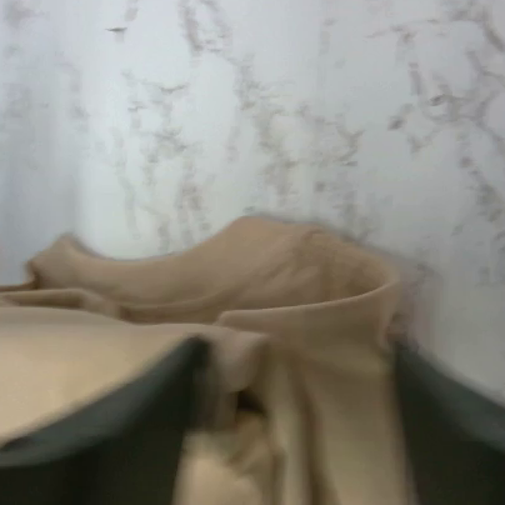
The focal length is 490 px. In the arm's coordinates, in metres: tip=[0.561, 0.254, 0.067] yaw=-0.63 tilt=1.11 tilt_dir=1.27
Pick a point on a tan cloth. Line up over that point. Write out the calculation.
Tan cloth: at (293, 490)
Where the gripper would land: (322, 350)
Gap right in the picture ≈ -0.011 m
Gap up in the picture ≈ -0.046 m
Picture right, in the arm's axes = (cos(yaw), sin(yaw)) = (cos(-0.63), sin(-0.63)) = (0.808, -0.589)
Picture up, in the arm's axes = (-sin(yaw), cos(yaw)) = (0.589, 0.808)
Move = gap right * picture right + gap up * picture up = -0.011 * (0.808, -0.589) + (-0.046) * (0.589, 0.808) = (-0.036, -0.031) m
Goal = tip + move = (0.561, 0.254) + (-0.036, -0.031) = (0.525, 0.223) m
Length of the move = sqrt((-0.036)^2 + (-0.031)^2) = 0.048 m
Lined up to begin with (within 0.02 m)? 0.048 >= 0.02, so no
